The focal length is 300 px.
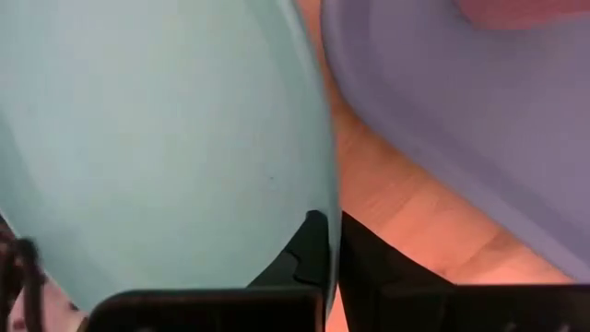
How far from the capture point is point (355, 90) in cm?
15.6

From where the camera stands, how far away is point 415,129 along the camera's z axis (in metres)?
0.159

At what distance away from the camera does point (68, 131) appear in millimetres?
147

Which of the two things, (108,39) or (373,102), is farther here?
(373,102)

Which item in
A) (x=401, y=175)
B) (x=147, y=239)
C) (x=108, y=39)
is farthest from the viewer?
(x=401, y=175)

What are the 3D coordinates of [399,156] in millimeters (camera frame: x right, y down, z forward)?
(58, -7, 168)

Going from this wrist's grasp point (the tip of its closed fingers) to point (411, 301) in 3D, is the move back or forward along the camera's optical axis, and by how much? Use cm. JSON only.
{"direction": "back", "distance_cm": 6.4}

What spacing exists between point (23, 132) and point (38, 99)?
2.1 cm

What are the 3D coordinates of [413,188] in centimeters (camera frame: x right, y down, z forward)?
(6.7, 1.1, 17.2)

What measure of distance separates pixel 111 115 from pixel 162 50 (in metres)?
0.043

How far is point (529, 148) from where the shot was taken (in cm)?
15.2

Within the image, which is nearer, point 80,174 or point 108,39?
point 108,39

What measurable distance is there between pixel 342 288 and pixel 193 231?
85 millimetres

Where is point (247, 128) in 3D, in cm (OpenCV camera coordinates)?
(-2.0, -1.6, 12.2)

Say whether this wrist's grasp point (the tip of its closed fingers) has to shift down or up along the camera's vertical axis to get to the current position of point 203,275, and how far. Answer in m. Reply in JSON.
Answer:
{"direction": "down", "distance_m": 0.033}

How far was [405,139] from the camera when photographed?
0.525ft

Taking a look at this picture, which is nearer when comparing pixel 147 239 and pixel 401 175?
pixel 147 239

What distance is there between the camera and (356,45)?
15.4cm

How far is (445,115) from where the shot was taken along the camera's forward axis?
157mm

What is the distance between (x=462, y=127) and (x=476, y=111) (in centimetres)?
1.0

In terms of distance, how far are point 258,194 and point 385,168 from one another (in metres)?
0.081

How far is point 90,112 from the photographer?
0.141m

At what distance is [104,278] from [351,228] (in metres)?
0.150

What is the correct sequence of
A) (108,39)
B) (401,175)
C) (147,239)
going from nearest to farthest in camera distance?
1. (108,39)
2. (147,239)
3. (401,175)

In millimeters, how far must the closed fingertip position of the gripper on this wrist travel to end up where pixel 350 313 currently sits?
36

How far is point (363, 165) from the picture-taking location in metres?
0.173

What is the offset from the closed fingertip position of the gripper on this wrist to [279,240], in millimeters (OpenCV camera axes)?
(-18, 11, 18)
